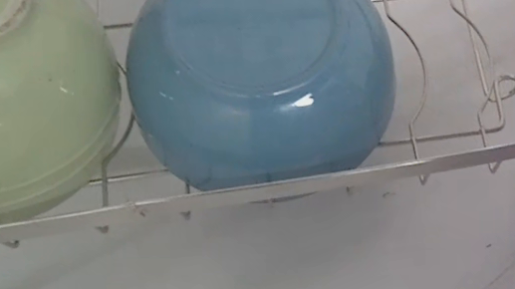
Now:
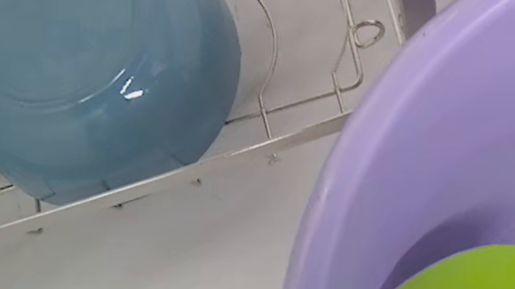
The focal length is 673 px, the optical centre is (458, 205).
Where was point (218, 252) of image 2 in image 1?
[328, 274]
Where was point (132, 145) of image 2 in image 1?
[304, 145]
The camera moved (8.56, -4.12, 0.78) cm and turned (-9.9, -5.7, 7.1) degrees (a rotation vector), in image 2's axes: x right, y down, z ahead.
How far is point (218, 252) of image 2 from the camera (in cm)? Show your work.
Match in image 1: (328, 274)
Lens distortion: small
Without the rotation = (328, 274) rotated by (9.9, 5.7, -7.1) degrees = (399, 169)
Shift in x = 399 − 218 = 181 px
Pixels from centre = 399 − 458 = -59 px
Depth = (focal length × move right − pixels from centre × move ahead) ÷ shift = (673 × 8.56 − (-59) × 0.78) ÷ 181 = (5760.88 − (-46.02)) ÷ 181 = 5806.9 ÷ 181 = 32.1 cm
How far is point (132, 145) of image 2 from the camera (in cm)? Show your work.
Match in image 1: (304, 145)
Lens distortion: small
Without the rotation = (304, 145) rotated by (9.9, 5.7, -7.1) degrees = (356, 43)
Shift in x = 356 − 132 = 224 px
Pixels from centre = 356 − 458 = -102 px
Depth = (focal length × move right − pixels from centre × move ahead) ÷ shift = (673 × 8.56 − (-102) × 0.78) ÷ 224 = (5760.88 − (-79.56)) ÷ 224 = 5840.44 ÷ 224 = 26.1 cm
